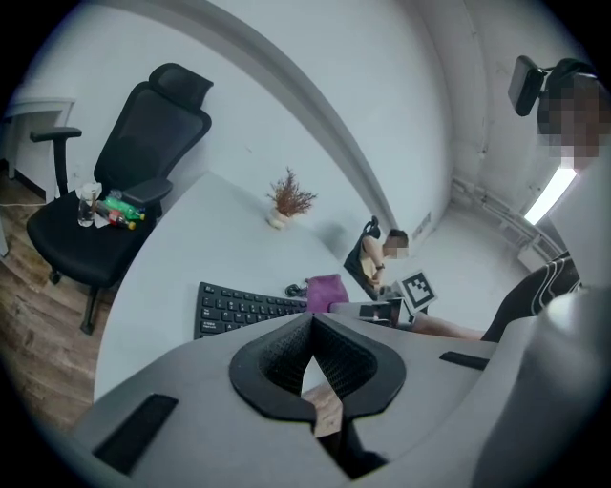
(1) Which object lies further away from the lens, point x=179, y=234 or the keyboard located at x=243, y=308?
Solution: point x=179, y=234
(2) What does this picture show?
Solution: A fisheye view over a gripper shows a white desk with a black keyboard, a purple cloth and a small vase of dried flowers, with a black office chair beside it and people nearby.
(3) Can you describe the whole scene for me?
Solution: A wide, curved view looks past a gripper's black jaws onto a white desk holding a black keyboard, a purple cloth and reddish-brown dried flowers in a small vase. To the left, a black mesh office chair on a wood-look floor has a few colorful items on its seat. On the right are a person wearing a head-mounted device, another gripper with a black-and-white square marker, and someone farther back, all in a room with white walls and a bright ceiling light.
